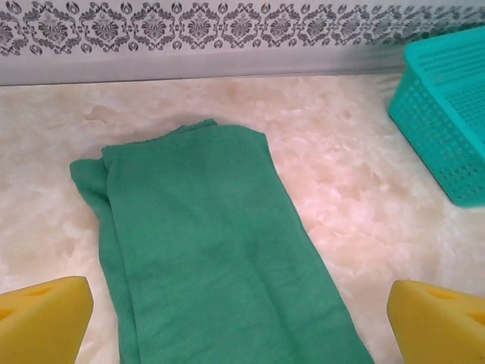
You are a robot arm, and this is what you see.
### From the wrist camera, does the pants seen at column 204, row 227 show up left or right of the gripper?
Left.

### Left of the end effector or right of it, where's the basket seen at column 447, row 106?
Right.

### Need depth of the basket from the camera. Give it in centimeters. Round it.
37 cm.

### The pants: how far in front of the fingers, along the direction the hand points in centimeters? Round it.
22 cm.

